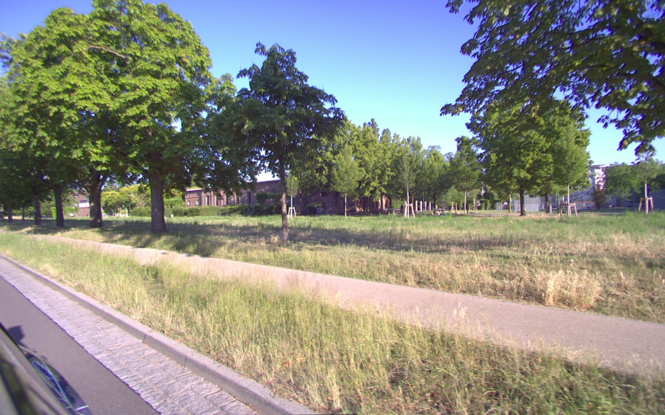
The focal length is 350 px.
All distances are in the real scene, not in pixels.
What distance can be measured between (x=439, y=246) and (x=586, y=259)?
3.47 metres

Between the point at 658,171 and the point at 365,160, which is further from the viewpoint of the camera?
the point at 365,160

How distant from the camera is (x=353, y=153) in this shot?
3811 cm

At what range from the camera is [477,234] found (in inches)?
471

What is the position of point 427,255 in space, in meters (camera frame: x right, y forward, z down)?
(2.09, 7.20, 0.99)

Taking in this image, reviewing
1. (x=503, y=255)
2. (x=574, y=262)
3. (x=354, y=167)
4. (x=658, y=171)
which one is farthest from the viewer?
(x=354, y=167)

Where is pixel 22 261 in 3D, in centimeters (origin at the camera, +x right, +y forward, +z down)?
(-873, 989, 154)

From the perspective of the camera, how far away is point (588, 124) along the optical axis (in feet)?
88.8

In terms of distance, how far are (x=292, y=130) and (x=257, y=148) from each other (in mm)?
2484

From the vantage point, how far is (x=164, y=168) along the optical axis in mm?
18160

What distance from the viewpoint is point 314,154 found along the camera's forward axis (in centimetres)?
1142

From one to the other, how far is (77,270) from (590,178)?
42107 millimetres

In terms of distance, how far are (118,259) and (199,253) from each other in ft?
6.63

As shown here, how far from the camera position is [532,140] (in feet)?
97.5

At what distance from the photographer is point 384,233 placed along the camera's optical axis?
1235 centimetres

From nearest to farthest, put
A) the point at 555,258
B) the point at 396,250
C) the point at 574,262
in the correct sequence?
1. the point at 574,262
2. the point at 555,258
3. the point at 396,250

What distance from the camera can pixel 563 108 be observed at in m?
9.05

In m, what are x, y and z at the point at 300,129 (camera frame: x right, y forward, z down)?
(-0.74, 9.55, -2.07)

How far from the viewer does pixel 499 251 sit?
7.00 metres

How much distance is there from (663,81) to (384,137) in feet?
104

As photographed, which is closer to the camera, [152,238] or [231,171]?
[152,238]

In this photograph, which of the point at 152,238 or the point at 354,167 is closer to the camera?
the point at 152,238

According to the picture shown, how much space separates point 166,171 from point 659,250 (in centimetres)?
2114
